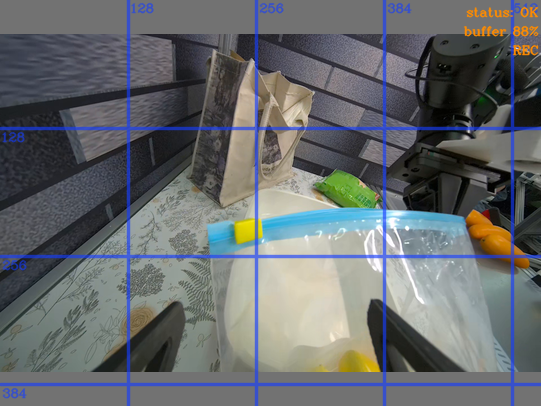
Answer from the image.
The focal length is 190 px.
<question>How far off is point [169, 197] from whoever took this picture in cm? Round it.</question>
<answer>47 cm</answer>
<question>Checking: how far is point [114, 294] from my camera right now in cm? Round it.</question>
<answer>29 cm</answer>
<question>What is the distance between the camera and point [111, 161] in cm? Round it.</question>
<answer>37 cm</answer>
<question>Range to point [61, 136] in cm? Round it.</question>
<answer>27 cm</answer>
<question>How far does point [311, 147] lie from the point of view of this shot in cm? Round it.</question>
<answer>83 cm</answer>
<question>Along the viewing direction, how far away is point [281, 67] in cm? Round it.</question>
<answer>70 cm</answer>
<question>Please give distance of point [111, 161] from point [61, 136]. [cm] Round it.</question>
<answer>10 cm</answer>
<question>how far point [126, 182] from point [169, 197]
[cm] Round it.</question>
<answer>9 cm</answer>
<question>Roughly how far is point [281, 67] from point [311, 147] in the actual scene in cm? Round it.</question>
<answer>31 cm</answer>
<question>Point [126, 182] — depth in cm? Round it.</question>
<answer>42 cm</answer>
